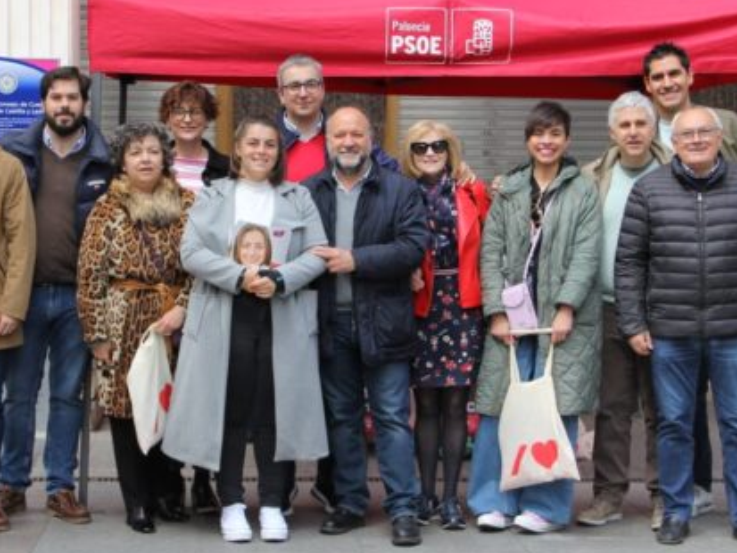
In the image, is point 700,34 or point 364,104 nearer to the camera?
point 700,34

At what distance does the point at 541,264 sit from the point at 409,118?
6.01 metres

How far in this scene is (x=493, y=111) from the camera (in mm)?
11935

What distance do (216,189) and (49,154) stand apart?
2.82ft

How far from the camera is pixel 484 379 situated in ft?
20.0

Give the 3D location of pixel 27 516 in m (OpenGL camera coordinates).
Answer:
(-1.56, -1.10, -6.30)

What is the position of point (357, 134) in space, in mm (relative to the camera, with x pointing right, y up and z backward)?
(-45, 596, -5829)

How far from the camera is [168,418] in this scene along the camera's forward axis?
5.85 meters

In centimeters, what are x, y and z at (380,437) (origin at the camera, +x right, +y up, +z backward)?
(5, -70, -602)

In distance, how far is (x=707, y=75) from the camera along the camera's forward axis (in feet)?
22.8

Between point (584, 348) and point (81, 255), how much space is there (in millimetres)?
2190

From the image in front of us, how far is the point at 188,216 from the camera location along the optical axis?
5829 mm

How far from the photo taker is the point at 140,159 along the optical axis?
19.1 feet

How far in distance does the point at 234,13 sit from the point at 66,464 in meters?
2.16

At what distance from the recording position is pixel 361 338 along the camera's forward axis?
583 cm

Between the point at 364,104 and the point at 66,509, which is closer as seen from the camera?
the point at 66,509

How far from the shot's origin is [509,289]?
19.6 ft

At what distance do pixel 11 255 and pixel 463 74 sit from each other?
84.7 inches

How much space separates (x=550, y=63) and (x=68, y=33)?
316cm

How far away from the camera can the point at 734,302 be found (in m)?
5.85

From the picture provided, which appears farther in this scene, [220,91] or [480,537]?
[220,91]
